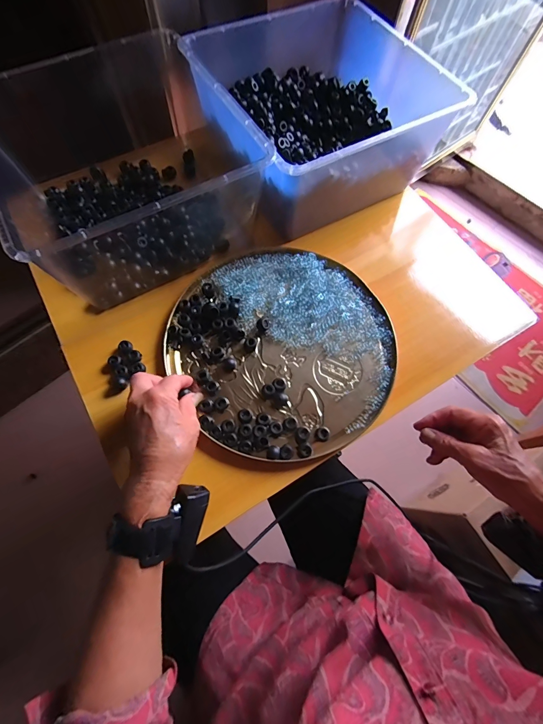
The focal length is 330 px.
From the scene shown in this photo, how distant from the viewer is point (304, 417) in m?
0.406

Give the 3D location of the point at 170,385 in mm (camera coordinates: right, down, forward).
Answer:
(-105, 24, 340)

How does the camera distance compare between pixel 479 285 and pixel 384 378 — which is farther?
pixel 479 285

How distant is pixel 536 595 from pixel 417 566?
0.271 m

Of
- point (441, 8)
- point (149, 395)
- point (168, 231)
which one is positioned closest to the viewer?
point (149, 395)

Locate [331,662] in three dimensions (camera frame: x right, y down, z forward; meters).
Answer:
(0.058, 0.293, 0.320)

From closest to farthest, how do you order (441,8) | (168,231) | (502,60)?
(168,231) < (441,8) < (502,60)

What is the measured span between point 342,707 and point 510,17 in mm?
1334

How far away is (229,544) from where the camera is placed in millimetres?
583

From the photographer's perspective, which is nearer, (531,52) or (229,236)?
(229,236)

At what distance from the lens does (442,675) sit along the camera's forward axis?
271mm

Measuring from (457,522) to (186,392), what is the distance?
0.534m

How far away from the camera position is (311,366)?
0.430 meters

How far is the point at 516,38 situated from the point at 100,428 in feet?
4.462

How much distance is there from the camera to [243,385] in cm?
41.6

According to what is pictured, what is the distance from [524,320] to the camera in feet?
1.596

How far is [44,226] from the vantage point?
487 mm

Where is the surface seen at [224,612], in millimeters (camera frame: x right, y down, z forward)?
(-63, 335, 438)

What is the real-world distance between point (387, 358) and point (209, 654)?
1.429 feet

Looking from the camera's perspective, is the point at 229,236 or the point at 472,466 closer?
the point at 472,466

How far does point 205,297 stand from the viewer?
455mm

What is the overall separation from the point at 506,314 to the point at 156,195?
57.4 centimetres

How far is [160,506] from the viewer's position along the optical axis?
28.6cm
